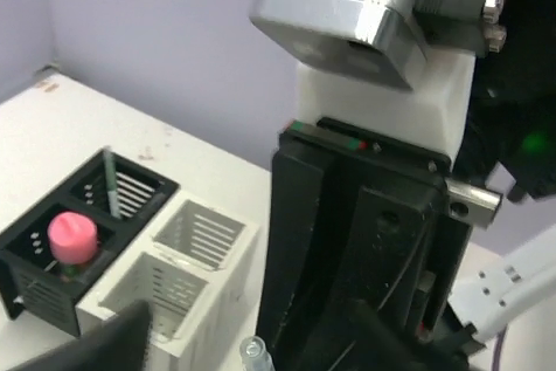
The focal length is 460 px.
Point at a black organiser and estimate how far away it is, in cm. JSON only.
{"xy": [25, 270], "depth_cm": 42.4}
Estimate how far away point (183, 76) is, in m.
0.780
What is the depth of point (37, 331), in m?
0.520
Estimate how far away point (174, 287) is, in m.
0.488
